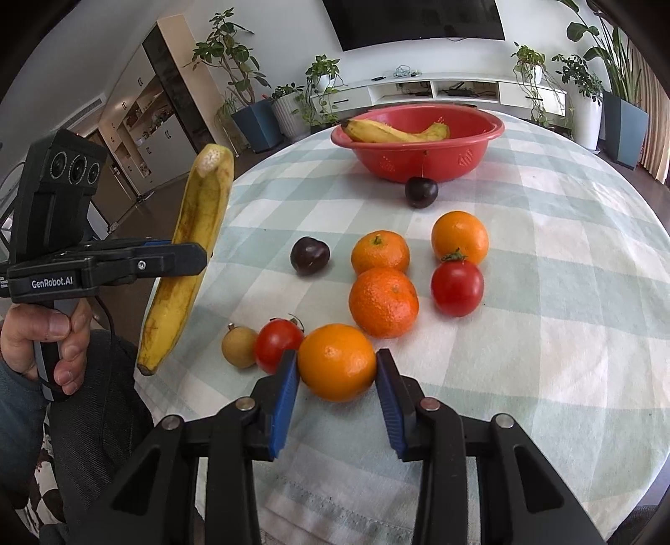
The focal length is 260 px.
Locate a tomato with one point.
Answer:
(277, 345)

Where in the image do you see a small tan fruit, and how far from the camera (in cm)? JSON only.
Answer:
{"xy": [240, 347], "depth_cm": 14.7}

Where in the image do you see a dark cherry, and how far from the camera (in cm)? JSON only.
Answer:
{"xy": [310, 256], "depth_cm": 18.3}

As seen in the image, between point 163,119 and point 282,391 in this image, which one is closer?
point 282,391

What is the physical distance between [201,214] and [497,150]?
1.132ft

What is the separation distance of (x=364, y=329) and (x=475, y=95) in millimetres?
2146

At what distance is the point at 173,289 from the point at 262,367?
6.7 cm

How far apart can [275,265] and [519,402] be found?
0.668 feet

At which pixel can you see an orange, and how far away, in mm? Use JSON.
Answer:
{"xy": [336, 362], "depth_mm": 101}

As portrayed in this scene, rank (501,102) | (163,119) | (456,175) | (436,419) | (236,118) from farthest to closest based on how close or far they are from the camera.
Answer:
1. (163,119)
2. (236,118)
3. (501,102)
4. (456,175)
5. (436,419)

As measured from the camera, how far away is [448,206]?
0.202 meters

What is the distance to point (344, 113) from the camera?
1904mm

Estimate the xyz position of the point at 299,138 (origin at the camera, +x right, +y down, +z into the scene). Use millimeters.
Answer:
(-347, -1419, 2090)

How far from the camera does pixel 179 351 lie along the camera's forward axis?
0.180m

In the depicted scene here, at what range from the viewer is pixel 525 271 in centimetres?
14.0

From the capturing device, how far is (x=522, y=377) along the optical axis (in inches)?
3.99

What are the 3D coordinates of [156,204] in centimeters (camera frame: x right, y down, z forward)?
(-255.1, -122.4, 284.1)

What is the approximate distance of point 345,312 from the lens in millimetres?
165

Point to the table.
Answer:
(565, 336)

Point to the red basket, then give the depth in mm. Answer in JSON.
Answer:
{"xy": [419, 157], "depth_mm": 190}

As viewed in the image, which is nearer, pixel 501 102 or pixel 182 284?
pixel 182 284

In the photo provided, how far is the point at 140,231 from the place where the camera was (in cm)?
230.6

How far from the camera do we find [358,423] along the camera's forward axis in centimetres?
11.5
